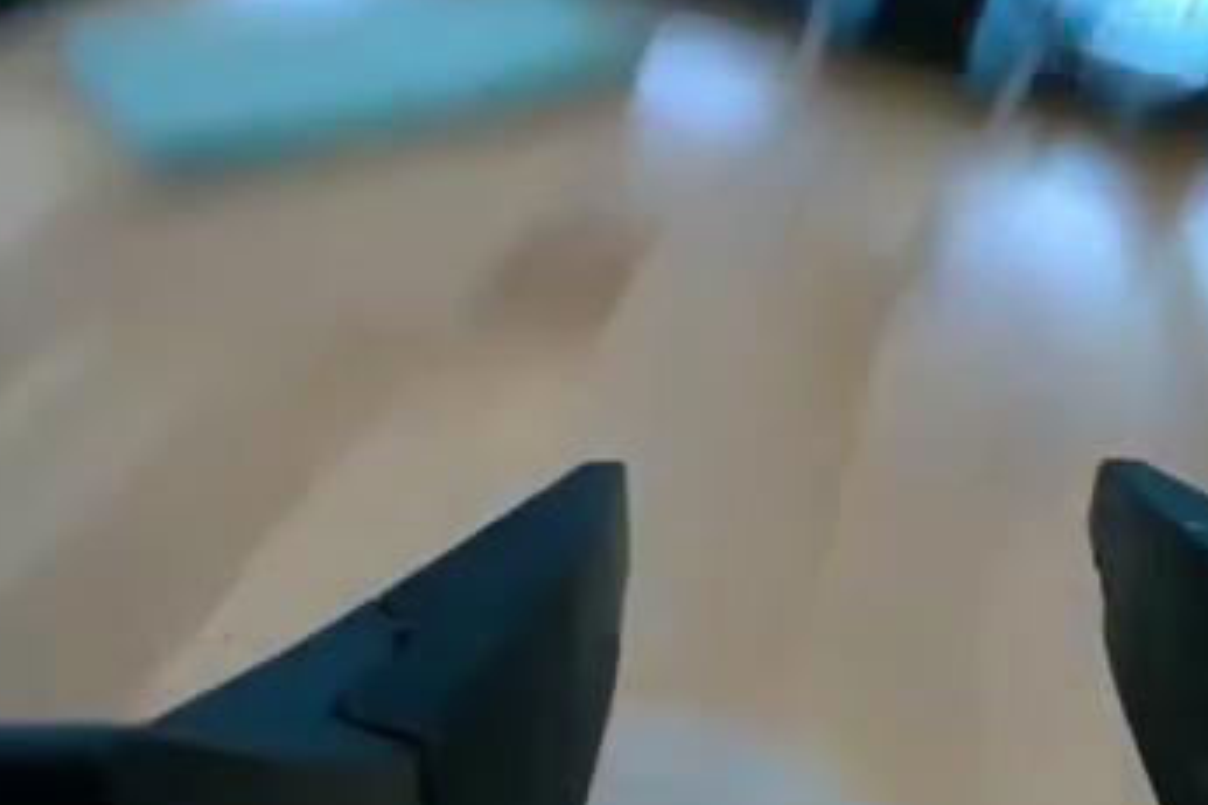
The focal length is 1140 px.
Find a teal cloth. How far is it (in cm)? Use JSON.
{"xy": [225, 85], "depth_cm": 43.3}
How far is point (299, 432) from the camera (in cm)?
32.1
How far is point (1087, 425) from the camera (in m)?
0.39
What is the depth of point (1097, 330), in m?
0.43
